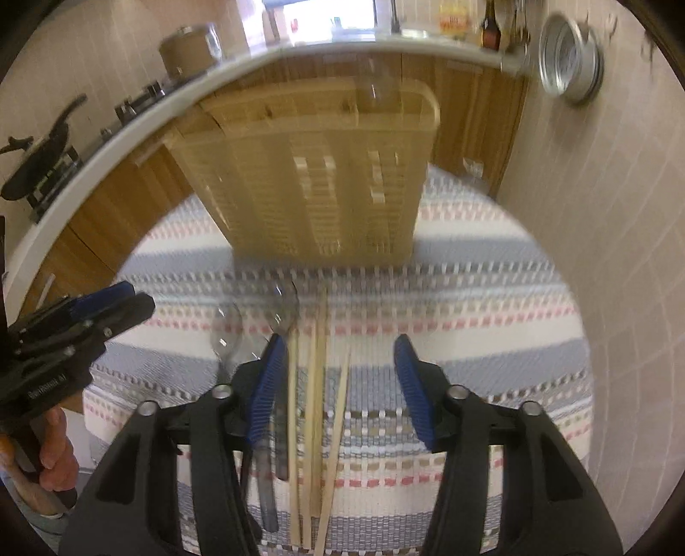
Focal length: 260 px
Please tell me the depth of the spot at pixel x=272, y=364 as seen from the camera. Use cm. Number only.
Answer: 9.2
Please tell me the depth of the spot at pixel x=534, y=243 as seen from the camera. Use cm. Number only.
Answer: 24.3
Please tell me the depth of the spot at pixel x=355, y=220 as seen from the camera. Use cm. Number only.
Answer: 19.3
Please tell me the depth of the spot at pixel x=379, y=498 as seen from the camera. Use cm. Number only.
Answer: 14.3
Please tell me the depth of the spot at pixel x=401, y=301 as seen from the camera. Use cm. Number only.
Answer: 22.4
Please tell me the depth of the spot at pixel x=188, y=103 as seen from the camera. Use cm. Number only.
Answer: 52.6
